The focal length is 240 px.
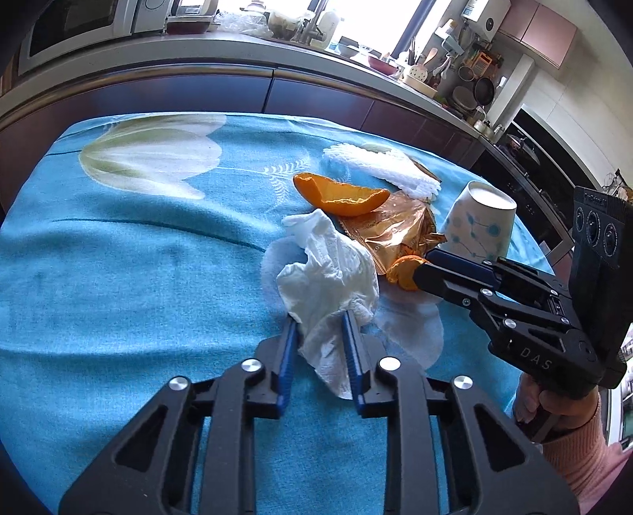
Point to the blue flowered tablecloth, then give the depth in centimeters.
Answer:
[139, 258], 11.3 centimeters

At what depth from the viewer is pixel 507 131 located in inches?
48.12

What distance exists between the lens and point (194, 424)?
2.29 inches

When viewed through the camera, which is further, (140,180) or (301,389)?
(140,180)

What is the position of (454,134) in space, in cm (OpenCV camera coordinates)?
(69.9, -63.1, 100.1)

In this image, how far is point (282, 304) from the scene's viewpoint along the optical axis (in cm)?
13.3

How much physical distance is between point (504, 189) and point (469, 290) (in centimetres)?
151.3

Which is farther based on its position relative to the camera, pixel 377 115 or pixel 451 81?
pixel 451 81

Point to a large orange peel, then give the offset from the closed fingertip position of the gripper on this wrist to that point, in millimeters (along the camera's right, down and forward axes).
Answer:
(340, 196), offset (18, -82, 58)

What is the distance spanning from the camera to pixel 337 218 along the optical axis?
193 millimetres

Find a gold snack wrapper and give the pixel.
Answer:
(400,234)

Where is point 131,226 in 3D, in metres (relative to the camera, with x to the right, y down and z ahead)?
(-0.121, -0.019, 0.122)

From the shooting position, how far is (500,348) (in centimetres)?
8.7

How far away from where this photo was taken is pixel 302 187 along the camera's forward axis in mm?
171

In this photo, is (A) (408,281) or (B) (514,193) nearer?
(A) (408,281)

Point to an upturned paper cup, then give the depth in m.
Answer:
[481, 220], 0.169 m

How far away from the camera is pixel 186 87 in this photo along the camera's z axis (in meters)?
0.328

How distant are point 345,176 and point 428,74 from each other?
1.547 m

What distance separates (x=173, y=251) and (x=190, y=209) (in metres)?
0.032

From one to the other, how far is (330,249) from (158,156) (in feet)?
0.562

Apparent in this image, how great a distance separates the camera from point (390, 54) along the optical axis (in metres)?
1.073
